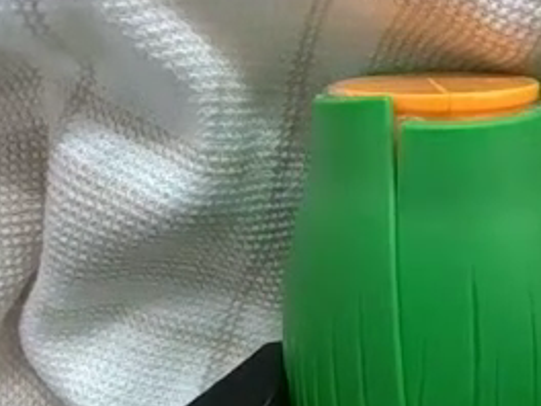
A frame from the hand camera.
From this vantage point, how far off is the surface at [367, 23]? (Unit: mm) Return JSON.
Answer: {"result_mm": 88}
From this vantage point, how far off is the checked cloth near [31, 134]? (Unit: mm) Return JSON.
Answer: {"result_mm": 113}
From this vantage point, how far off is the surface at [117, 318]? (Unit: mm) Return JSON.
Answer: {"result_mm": 120}
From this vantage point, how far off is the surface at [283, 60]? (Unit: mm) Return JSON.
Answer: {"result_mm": 95}
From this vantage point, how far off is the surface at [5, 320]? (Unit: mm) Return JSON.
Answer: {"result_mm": 125}
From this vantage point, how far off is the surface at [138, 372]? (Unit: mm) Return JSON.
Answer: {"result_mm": 120}
